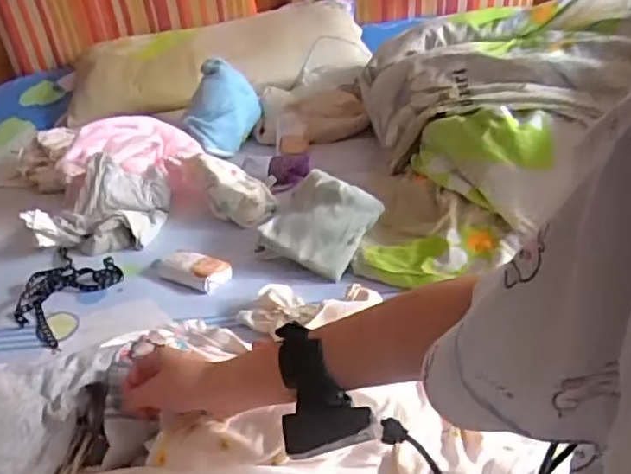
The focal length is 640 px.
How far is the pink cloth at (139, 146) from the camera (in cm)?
106.9
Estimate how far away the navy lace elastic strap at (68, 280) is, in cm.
88.6
